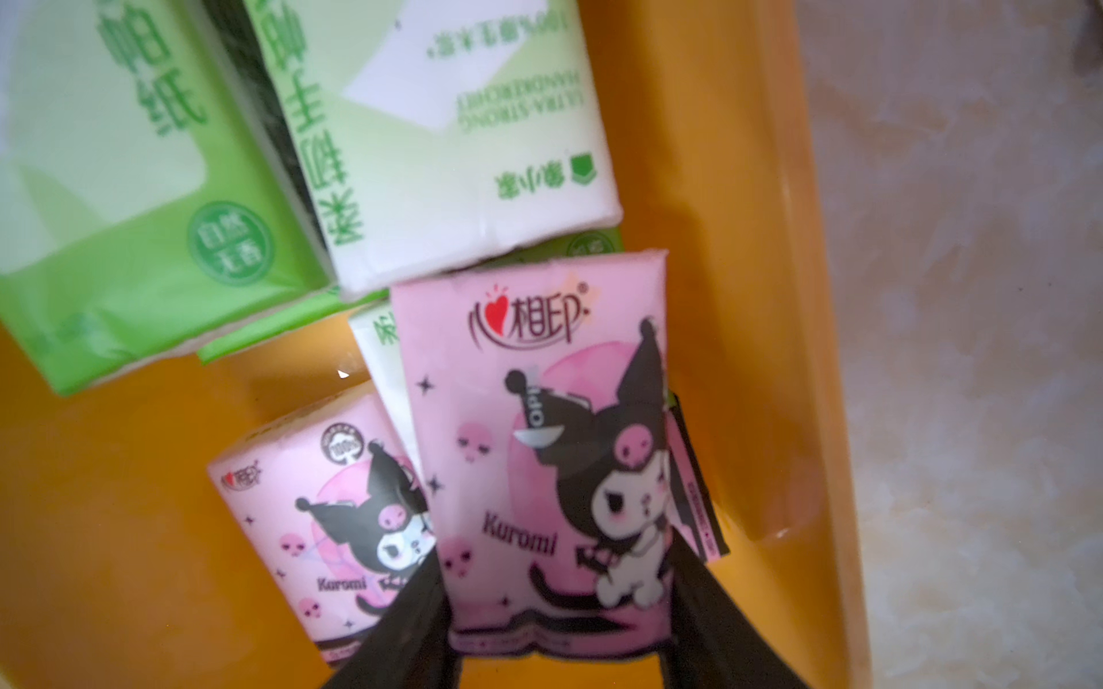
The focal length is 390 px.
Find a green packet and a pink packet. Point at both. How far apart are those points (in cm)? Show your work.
Green packet: pixel (155, 242), depth: about 6.2 cm
Pink packet: pixel (534, 348), depth: about 6.7 cm
Difference across the image: about 6.3 cm
Depth difference = 6.7 - 6.2 = 0.5 cm
Total distance = sqrt(difference across the image^2 + depth difference^2) = sqrt(6.3^2 + 0.5^2) = 6.3 cm
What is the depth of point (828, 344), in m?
0.068
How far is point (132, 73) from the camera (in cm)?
5.6
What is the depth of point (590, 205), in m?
0.067
